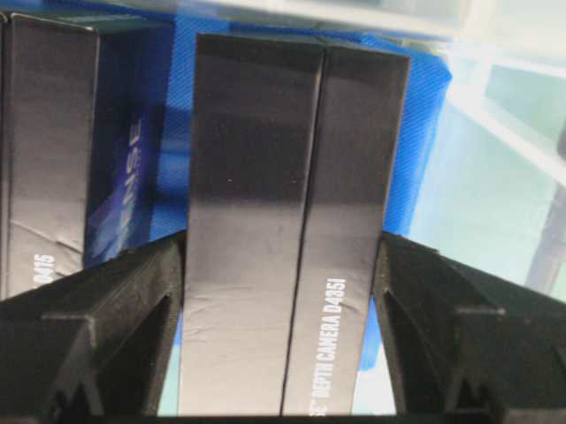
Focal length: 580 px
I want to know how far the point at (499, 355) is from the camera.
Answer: ~8.1 centimeters
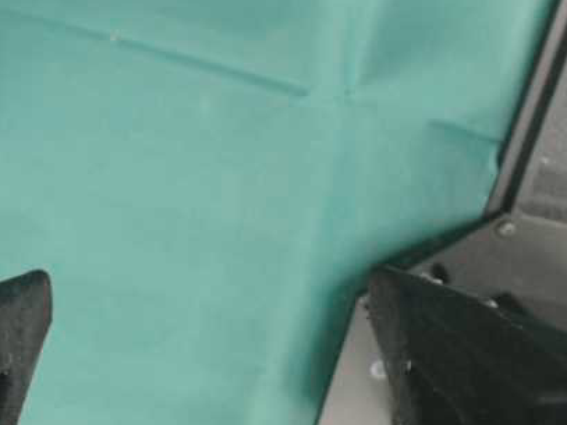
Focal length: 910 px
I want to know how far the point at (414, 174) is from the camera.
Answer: ~46.2 centimeters
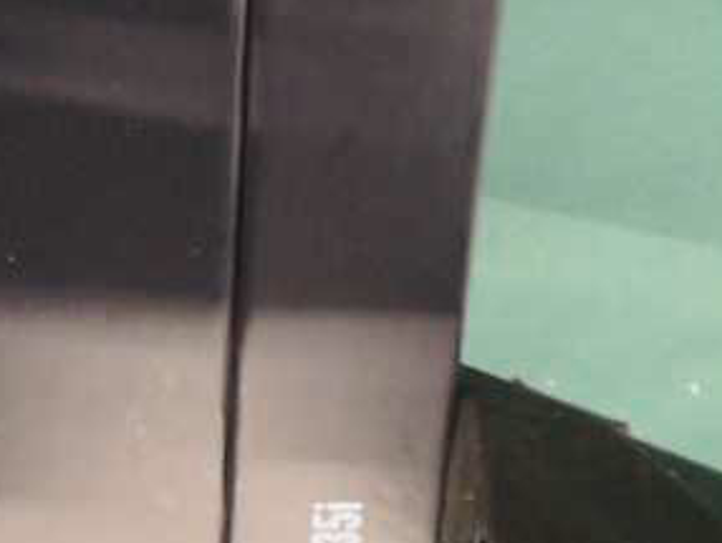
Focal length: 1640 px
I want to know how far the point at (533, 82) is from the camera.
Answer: ~30.5 centimeters
